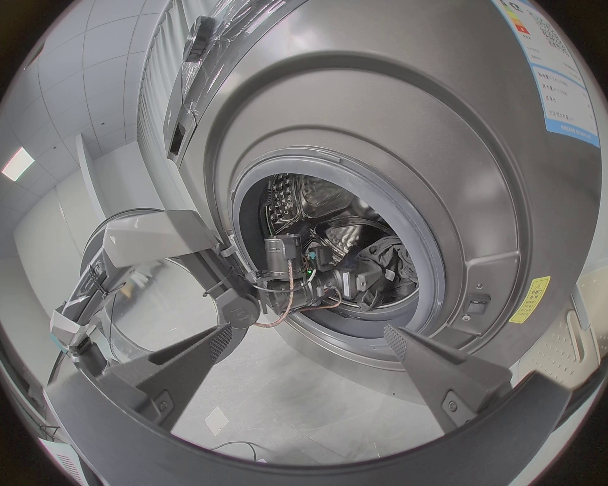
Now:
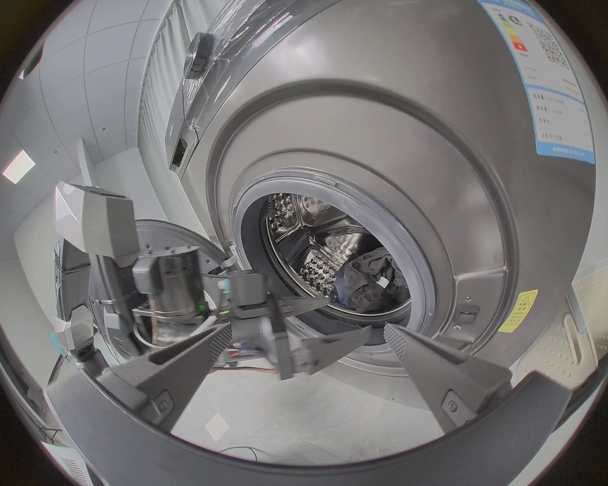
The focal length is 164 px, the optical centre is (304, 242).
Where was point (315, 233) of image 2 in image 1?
[315, 224]
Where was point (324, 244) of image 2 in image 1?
[325, 236]
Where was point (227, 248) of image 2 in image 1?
[225, 238]
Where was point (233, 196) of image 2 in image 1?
[231, 182]
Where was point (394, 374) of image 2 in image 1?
[397, 369]
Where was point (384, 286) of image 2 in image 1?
[389, 278]
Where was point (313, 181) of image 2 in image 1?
[316, 158]
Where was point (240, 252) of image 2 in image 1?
[238, 241]
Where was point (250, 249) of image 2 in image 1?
[250, 240]
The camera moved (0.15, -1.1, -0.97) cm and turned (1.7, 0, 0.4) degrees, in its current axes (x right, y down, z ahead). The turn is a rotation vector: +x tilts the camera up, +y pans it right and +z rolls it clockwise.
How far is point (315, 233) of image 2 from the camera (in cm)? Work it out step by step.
In image 1: (315, 224)
Lens distortion: small
Without the rotation = (315, 224) rotated by (-1.7, 0, -0.4) degrees = (315, 229)
Shift in y = 229 − 233 = -4 px, too small to triangulate
Estimated depth ≈ 59.8 cm
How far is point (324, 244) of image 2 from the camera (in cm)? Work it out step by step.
In image 1: (325, 236)
Lens distortion: small
Without the rotation = (325, 236) rotated by (-1.7, 0, -0.4) degrees = (325, 241)
Shift in y = 241 − 244 = -3 px, too small to triangulate
Estimated depth ≈ 60.3 cm
